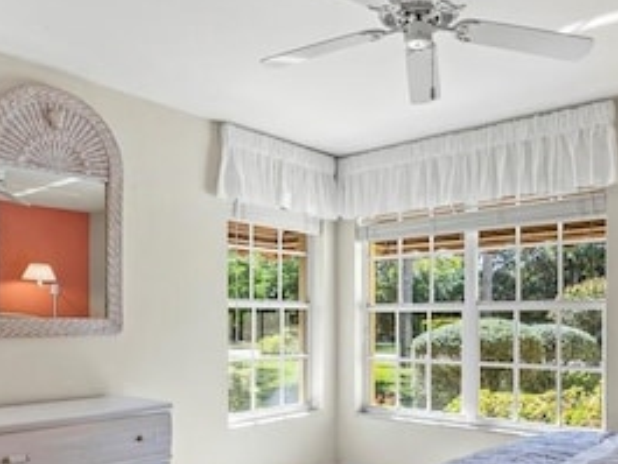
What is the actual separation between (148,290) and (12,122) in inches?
45.5

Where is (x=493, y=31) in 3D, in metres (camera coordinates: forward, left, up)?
(2.41, -0.68, 0.72)

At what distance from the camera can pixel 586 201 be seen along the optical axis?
3931 millimetres

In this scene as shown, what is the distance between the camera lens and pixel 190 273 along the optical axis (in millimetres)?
4176

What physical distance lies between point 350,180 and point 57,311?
246 centimetres

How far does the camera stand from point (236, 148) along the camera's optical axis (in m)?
4.41

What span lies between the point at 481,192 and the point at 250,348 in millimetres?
1960

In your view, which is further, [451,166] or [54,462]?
[451,166]

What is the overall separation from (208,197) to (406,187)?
143cm

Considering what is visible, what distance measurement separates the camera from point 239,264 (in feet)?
15.1

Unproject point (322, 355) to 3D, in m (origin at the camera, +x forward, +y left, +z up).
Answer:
(5.04, -0.12, -1.02)

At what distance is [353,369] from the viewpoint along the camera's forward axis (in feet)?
16.5

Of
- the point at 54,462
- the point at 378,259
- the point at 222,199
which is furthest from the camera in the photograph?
the point at 378,259

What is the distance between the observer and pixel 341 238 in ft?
17.3

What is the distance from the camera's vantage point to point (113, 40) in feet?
10.6

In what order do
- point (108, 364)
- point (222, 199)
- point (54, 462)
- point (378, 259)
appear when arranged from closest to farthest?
point (54, 462), point (108, 364), point (222, 199), point (378, 259)

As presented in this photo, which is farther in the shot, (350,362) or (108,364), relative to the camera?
(350,362)

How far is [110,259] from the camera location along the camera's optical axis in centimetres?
372

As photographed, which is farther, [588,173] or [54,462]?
[588,173]

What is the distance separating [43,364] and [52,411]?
1.38ft

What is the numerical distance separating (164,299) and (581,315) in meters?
2.65

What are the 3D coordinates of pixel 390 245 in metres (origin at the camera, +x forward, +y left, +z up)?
(5.07, -0.66, -0.14)

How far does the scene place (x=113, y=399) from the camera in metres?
3.50
